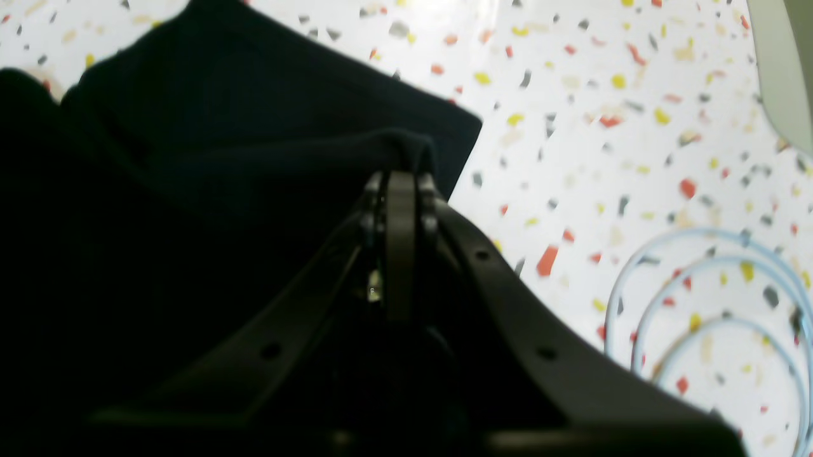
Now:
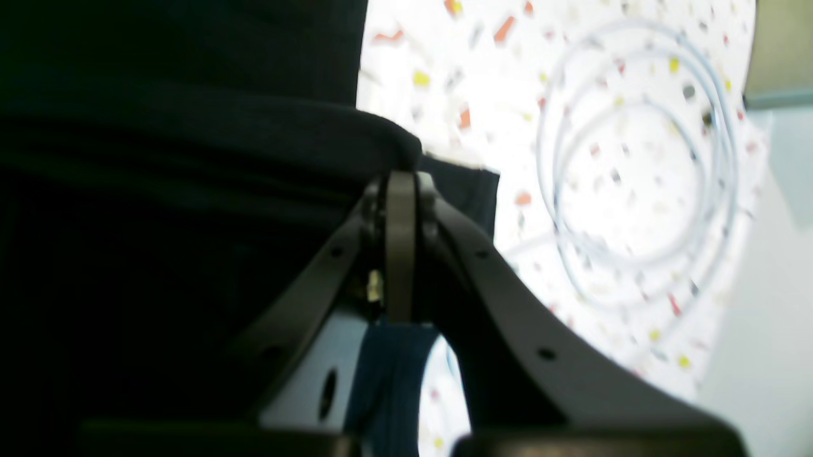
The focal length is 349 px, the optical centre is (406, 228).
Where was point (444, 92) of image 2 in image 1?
hidden
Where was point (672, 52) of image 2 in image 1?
[740, 257]
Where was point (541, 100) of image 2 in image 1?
[601, 329]
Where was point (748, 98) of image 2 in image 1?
out of view
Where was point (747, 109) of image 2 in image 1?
out of view
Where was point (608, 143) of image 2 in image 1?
[695, 373]
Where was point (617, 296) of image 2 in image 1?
out of view
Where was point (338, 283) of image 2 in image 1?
on the gripper
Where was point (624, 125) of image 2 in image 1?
[707, 346]
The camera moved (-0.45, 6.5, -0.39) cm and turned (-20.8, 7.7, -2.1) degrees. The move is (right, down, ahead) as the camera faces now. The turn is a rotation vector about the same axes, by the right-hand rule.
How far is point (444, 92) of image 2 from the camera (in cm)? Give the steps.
Match in image 1: hidden, so can't triangulate
Estimated depth ≈ 19.6 cm
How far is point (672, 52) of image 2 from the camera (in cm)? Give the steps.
Match in image 1: (740, 257)
Lens distortion: small
Without the rotation = (740, 257) rotated by (20.8, -7.7, 2.1) degrees = (669, 142)
Shift in y = 142 - 52 = 90 px
Pixels from centre = 142 - 228 = -86 px
Depth = (focal length · move down - pixels from centre · move ahead) / shift = (349 · 6.5 - (-86) · (-0.39)) / 90 = (2268.5 - 33.54) / 90 = 2234.96 / 90 = 24.8 cm
